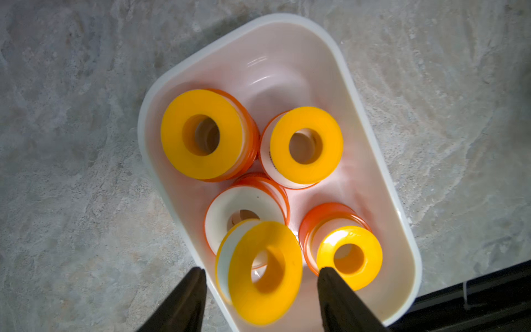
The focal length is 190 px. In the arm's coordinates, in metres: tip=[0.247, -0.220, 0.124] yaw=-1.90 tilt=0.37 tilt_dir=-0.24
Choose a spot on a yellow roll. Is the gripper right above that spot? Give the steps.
Yellow roll: pixel (310, 119)
Spot straight below the gripper: (266, 205)
Error right in the image ≈ 0.036 m
Error up in the image ≈ 0.081 m
Image right, in the arm's axes = (cos(yaw), sin(yaw)) = (cos(-1.90), sin(-1.90)) = (-0.323, -0.946)
Image up, in the arm's axes = (-sin(yaw), cos(yaw)) = (0.946, -0.323)
Move = error right × image right + error up × image up = 0.036 × (-0.323, -0.946) + 0.081 × (0.946, -0.323) = (0.065, -0.060) m
Target = tip + move = (0.247, -0.220) + (0.065, -0.060) = (0.312, -0.280) m
Length of the move = √(0.065² + (-0.060)²) = 0.088 m
Lined up (within 0.02 m)? 0.088 ≥ 0.02, so no
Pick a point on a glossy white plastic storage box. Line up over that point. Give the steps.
Glossy white plastic storage box: pixel (277, 64)
Spot straight below the gripper: (266, 205)
Error right in the image ≈ 0.012 m
Error up in the image ≈ 0.136 m
Image right, in the arm's axes = (cos(yaw), sin(yaw)) = (cos(-1.90), sin(-1.90)) = (-0.323, -0.946)
Image up, in the arm's axes = (-sin(yaw), cos(yaw)) = (0.946, -0.323)
Move = error right × image right + error up × image up = 0.012 × (-0.323, -0.946) + 0.136 × (0.946, -0.323) = (0.125, -0.055) m
Target = tip + move = (0.247, -0.220) + (0.125, -0.055) = (0.372, -0.275) m
Length of the move = √(0.125² + (-0.055)²) = 0.137 m
Already lined up (within 0.02 m)? 0.137 ≥ 0.02, so no
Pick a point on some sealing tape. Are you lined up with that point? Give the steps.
Sealing tape: pixel (216, 165)
Spot straight below the gripper: (266, 205)
Error right in the image ≈ -0.035 m
Error up in the image ≈ 0.049 m
Image right, in the arm's axes = (cos(yaw), sin(yaw)) = (cos(-1.90), sin(-1.90)) = (-0.323, -0.946)
Image up, in the arm's axes = (-sin(yaw), cos(yaw)) = (0.946, -0.323)
Move = error right × image right + error up × image up = -0.035 × (-0.323, -0.946) + 0.049 × (0.946, -0.323) = (0.058, 0.017) m
Target = tip + move = (0.247, -0.220) + (0.058, 0.017) = (0.305, -0.203) m
Length of the move = √(0.058² + 0.017²) = 0.060 m
Lined up (within 0.02 m)? 0.060 ≥ 0.02, so no
